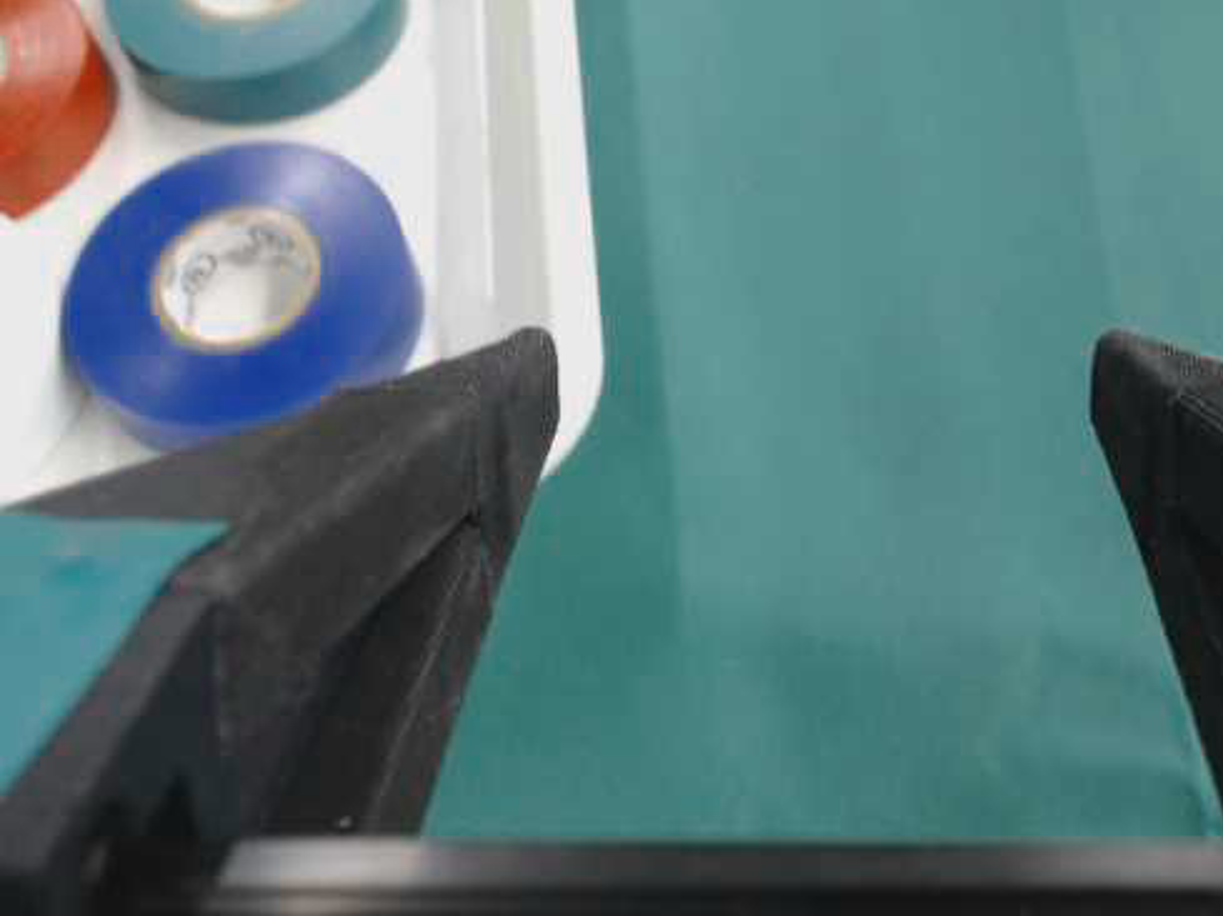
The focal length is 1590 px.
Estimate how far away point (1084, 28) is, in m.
0.408
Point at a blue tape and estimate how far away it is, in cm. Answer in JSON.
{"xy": [241, 286], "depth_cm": 37.3}
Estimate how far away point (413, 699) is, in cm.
13.2
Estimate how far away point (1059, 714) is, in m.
0.313
